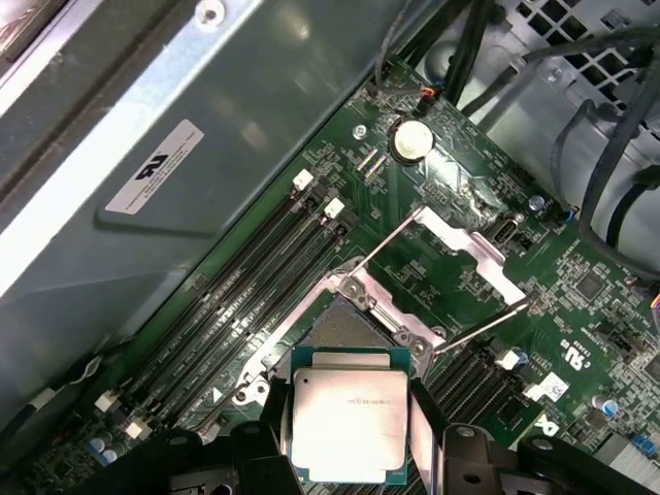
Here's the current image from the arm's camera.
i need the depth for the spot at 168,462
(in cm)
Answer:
Roughly 9.2cm
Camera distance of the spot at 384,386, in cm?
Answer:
Roughly 14.8cm
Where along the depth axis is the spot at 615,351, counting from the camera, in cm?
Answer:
Roughly 22.0cm
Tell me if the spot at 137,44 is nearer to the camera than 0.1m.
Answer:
Yep
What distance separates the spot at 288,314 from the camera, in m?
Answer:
Roughly 0.218m
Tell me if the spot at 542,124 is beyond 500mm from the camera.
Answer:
Nope
